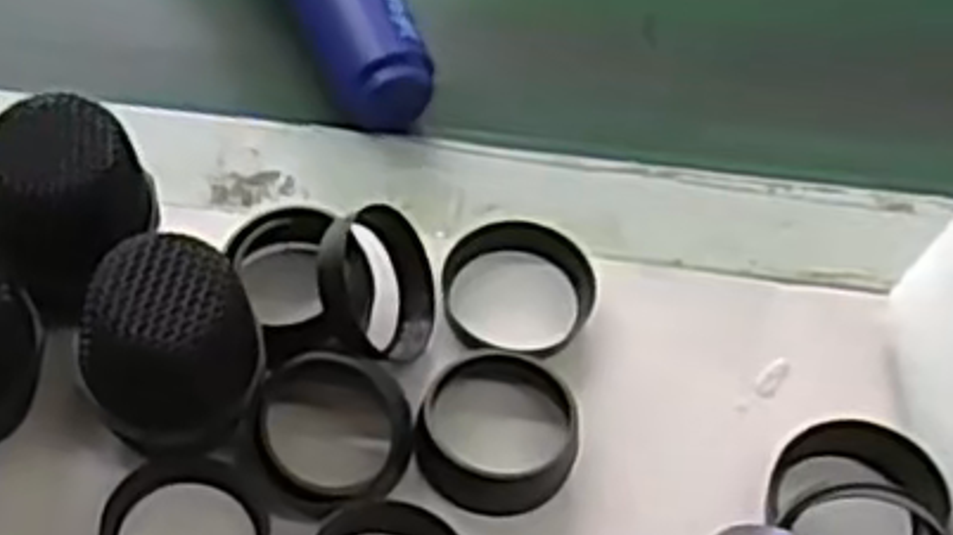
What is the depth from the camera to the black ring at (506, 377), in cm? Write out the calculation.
Opposite edges: (497, 352), (497, 518)
True size parallel to the image plane ≈ 4.6 cm
Size in pixels = 518 - 352 = 166 px
Focal length ≈ 1370 px
Depth = focal length × true size / size in pixels = 1370 × 4.6 / 166 = 38.0 cm
